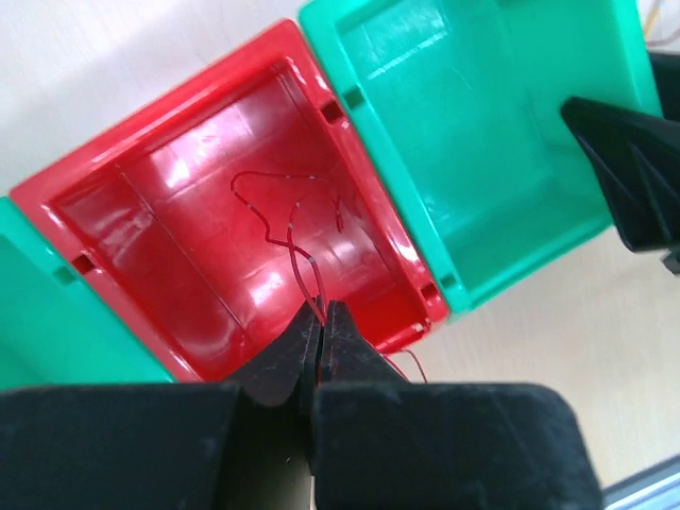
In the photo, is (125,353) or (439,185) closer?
(125,353)

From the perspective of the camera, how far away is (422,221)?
0.585 feet

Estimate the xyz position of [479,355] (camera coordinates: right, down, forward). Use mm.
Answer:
(101, 70, 307)

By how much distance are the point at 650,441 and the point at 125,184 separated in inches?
18.52

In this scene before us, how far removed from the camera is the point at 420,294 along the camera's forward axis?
0.191 metres

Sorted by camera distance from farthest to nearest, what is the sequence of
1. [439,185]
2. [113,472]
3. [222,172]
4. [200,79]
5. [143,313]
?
1. [439,185]
2. [222,172]
3. [143,313]
4. [200,79]
5. [113,472]

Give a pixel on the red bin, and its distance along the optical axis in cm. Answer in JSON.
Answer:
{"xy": [175, 213], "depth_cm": 23.2}

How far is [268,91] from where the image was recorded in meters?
0.220

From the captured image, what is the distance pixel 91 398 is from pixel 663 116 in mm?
238

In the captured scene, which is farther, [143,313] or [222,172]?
[222,172]

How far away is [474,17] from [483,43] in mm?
14

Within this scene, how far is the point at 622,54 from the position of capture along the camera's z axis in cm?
17.6

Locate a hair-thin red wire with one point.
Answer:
[291,242]

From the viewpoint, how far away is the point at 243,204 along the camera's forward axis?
0.778 ft

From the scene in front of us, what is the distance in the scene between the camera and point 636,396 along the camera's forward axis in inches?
13.82

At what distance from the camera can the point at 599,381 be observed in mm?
337

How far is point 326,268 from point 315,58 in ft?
0.439

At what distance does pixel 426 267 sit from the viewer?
187mm

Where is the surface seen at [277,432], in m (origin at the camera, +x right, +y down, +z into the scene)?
(-0.008, 0.020, 0.048)
